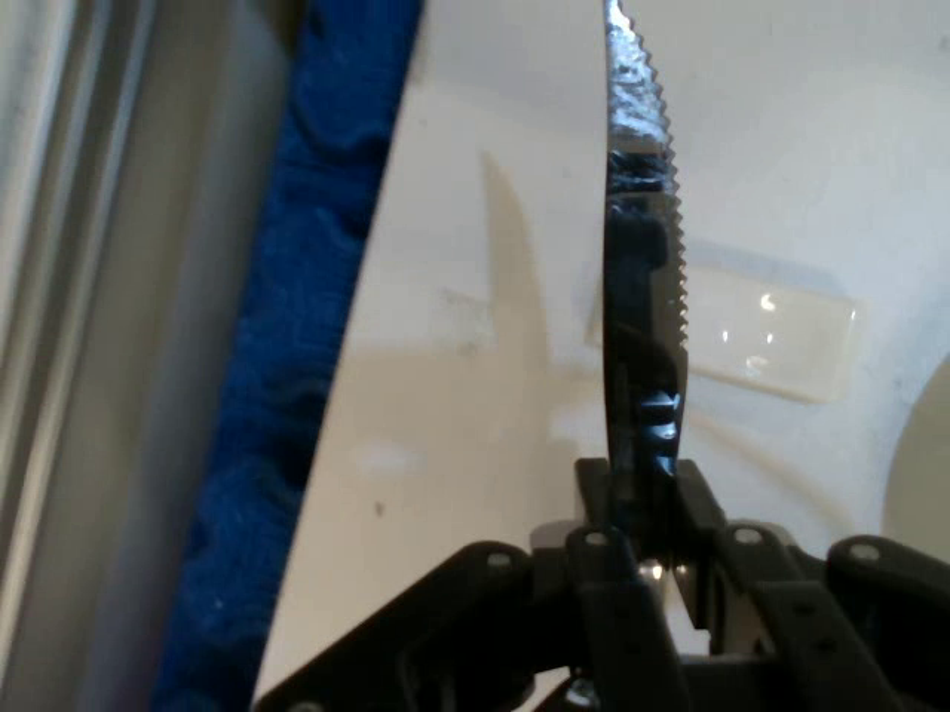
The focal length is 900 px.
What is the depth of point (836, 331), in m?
0.27
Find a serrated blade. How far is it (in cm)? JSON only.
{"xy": [644, 297], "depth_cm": 17.0}
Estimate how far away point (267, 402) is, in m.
0.53
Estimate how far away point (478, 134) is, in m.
0.29
